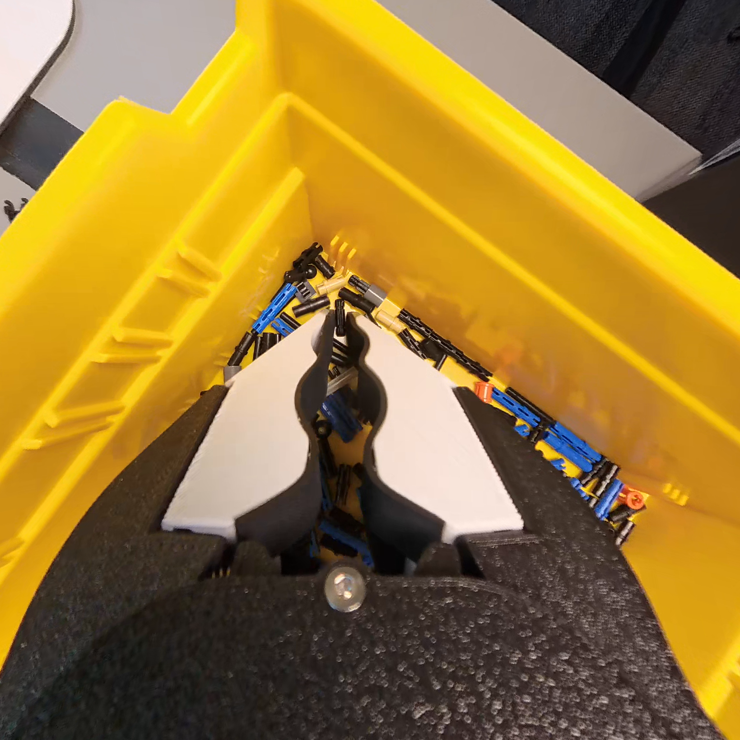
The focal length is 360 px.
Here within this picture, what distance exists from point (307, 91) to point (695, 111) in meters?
1.321

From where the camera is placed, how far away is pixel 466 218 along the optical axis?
7.9cm

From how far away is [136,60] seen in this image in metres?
0.141

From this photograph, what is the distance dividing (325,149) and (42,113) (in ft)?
0.482

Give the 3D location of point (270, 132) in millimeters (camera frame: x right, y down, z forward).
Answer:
(-23, -54, 79)

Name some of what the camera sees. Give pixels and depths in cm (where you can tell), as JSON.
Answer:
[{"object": "small black pin", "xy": [339, 315]}, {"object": "yellow bin", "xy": [427, 184], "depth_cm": 7.6}, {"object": "small pins", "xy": [568, 442], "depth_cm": 16.3}]

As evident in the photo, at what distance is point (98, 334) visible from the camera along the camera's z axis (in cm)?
7.3

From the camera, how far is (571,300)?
8.3 cm

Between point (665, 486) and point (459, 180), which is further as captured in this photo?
point (665, 486)

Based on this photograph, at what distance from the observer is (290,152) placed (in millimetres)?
93

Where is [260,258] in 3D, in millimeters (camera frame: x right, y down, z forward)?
(-36, -36, 112)

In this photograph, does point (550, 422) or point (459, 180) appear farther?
point (550, 422)

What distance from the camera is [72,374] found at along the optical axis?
73mm

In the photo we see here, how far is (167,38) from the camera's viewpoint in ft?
0.465

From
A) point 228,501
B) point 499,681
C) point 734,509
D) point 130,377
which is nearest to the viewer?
point 499,681

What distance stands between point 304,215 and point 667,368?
0.108 meters

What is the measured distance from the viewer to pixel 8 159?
0.137 metres

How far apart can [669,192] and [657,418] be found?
87mm
